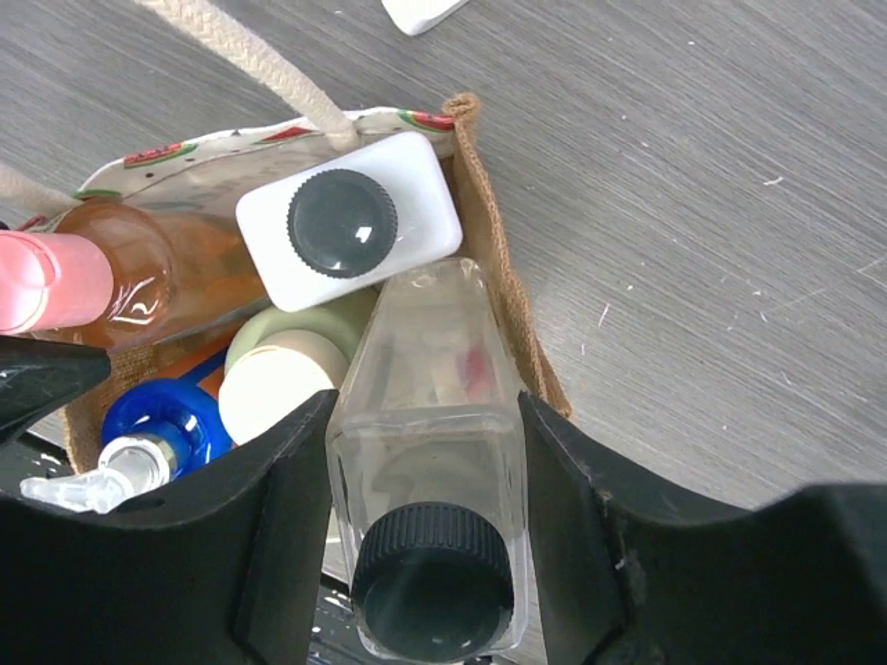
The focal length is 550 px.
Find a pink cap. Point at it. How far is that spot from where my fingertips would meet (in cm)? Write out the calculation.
Where the fingertips would meet: pixel (428, 404), depth ≈ 14.9 cm
Pink cap: pixel (57, 277), depth ≈ 16.1 cm
Ahead = object depth - fingertip depth = 16.1 - 14.9 = 1.2 cm
Right of the fingertips ≈ -11.1 cm
Down from the fingertips ≈ -3.6 cm
Distance = sqrt(ahead^2 + right^2 + down^2) = sqrt(1.2^2 + (-11.1)^2 + (-3.6)^2) = 11.7 cm
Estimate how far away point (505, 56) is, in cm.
32.9
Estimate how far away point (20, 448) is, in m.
0.380
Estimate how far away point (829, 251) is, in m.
0.357
